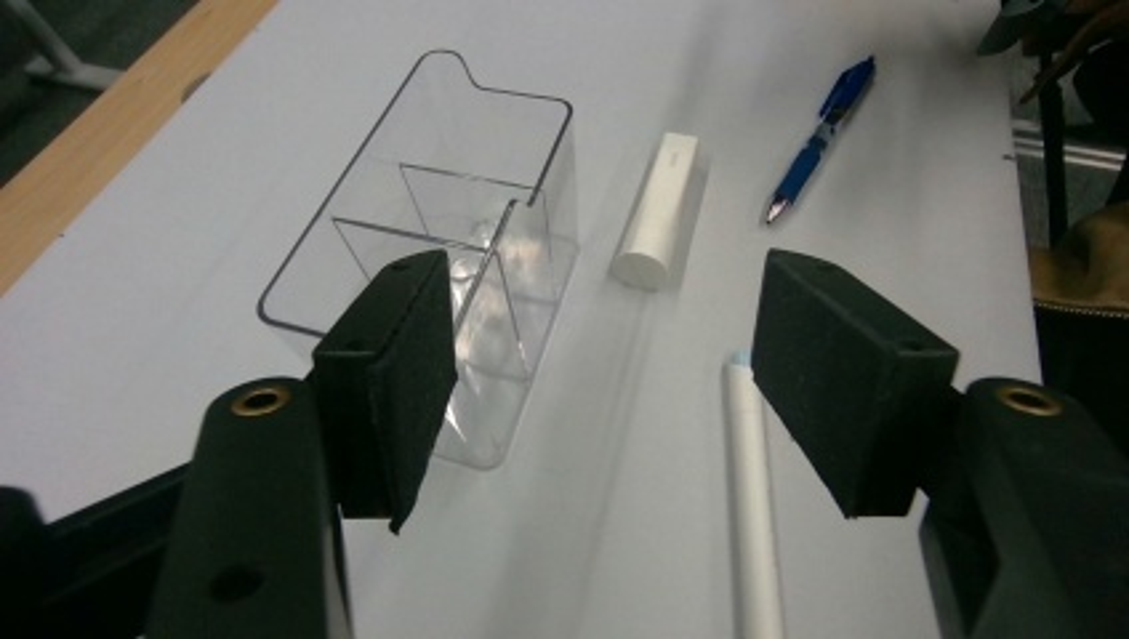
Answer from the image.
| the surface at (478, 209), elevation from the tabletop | 3.7 centimetres |
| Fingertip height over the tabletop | 14.2 centimetres |
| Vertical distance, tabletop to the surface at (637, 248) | 2.5 centimetres |
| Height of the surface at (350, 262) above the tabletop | 7.9 centimetres |
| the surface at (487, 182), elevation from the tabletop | 4.3 centimetres |
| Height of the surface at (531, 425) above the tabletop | 0.0 centimetres |
